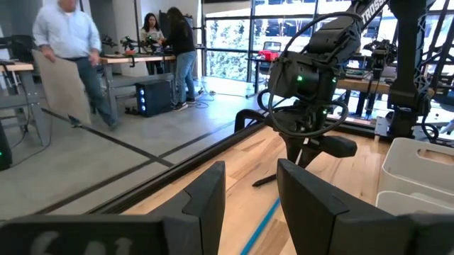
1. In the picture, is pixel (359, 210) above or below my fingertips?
Below.
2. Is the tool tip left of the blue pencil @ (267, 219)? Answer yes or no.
Yes.
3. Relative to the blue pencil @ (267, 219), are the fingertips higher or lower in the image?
Higher.
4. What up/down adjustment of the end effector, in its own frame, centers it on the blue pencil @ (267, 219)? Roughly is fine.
Down by 19 centimeters.
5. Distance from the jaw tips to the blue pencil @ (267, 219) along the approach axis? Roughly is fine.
18 centimeters.
